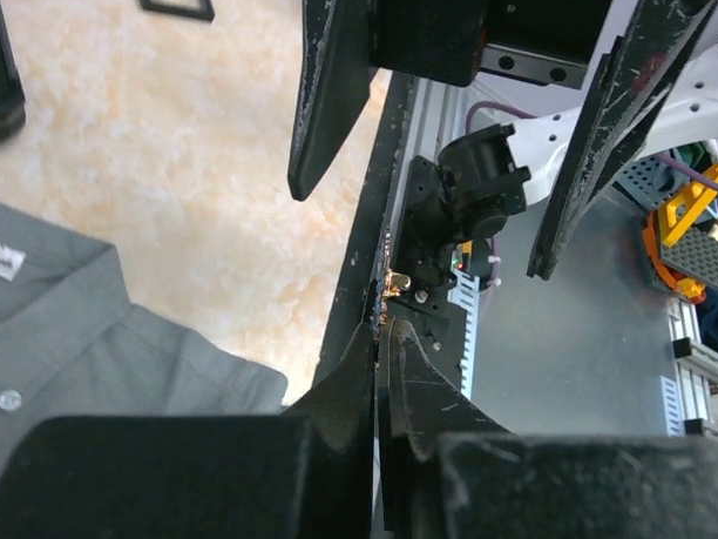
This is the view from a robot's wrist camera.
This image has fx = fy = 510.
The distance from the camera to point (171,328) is 0.393 m.
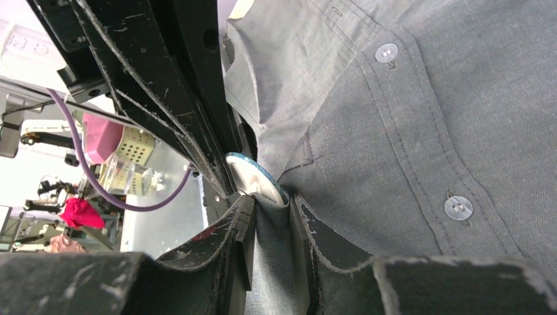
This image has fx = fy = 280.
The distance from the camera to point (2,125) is 0.634 m.
